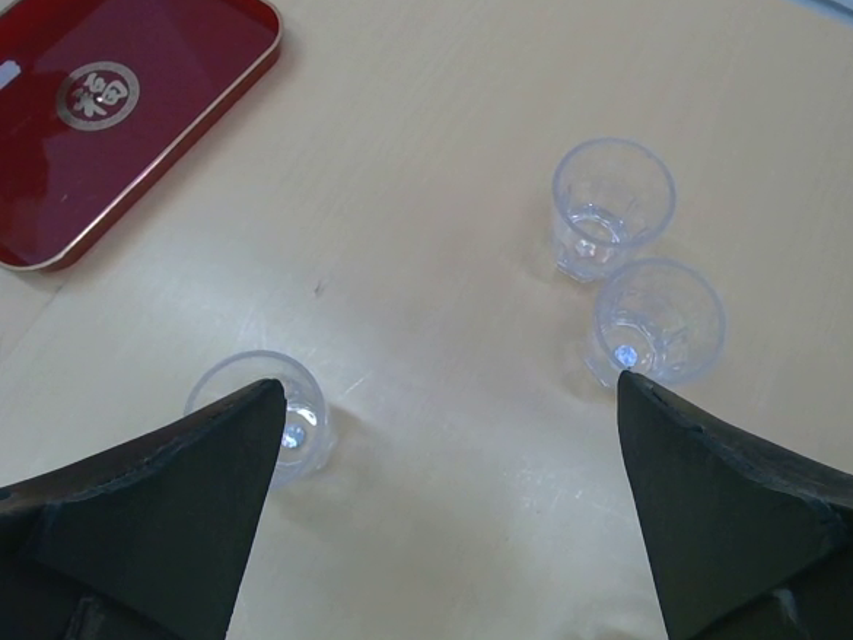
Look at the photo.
Prompt: Suppose a fan blew on the dark red rectangular tray seen at column 127, row 54 from the side that faces away from the centre of the picture. Which way would it get pushed, right or left?
Response: right

Prompt: To approach the gold emblem from its side facing away from the gripper, should you come in from the left or right, in the camera's view?
Response: left

Prompt: After the wrist spins the camera 180 degrees about its viewing axis, where does the gold emblem appear, right or left?
Response: right

